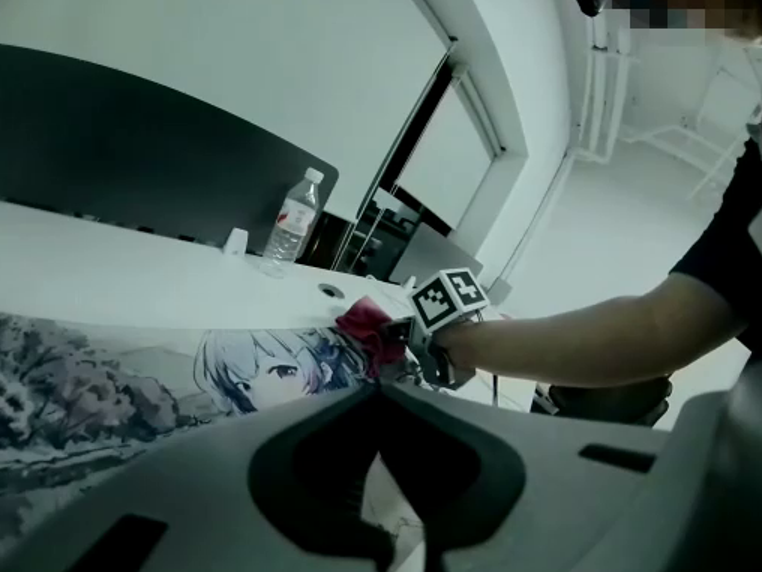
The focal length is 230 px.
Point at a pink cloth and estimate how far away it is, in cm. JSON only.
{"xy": [365, 322], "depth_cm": 41.7}
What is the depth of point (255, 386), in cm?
20.8
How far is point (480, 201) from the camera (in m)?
1.396
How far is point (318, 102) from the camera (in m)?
0.531
